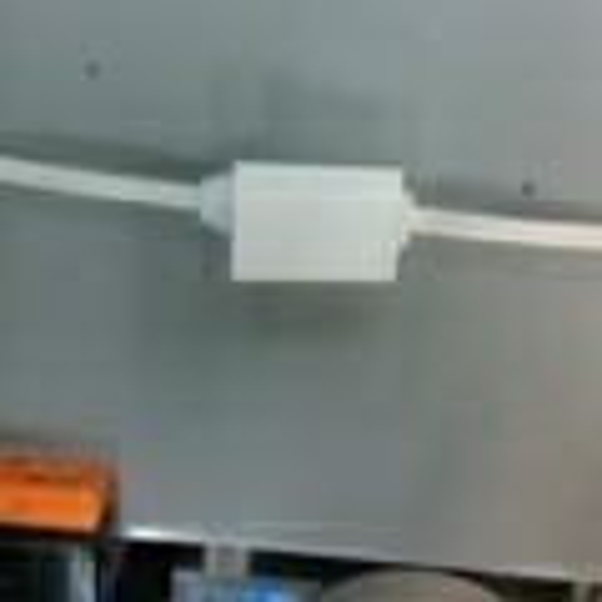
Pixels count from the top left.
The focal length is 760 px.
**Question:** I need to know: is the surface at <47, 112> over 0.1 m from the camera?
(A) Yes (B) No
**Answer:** (A)

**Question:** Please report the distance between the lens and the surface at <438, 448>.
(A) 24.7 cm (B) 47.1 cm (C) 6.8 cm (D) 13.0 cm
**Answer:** (A)

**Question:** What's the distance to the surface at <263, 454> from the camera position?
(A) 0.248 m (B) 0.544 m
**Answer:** (A)

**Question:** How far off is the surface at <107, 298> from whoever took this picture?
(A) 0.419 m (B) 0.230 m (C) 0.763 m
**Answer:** (B)

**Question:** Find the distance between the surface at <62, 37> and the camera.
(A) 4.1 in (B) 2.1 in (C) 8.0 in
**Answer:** (C)

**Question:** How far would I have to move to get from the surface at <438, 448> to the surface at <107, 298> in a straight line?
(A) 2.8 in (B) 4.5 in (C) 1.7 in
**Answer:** (B)

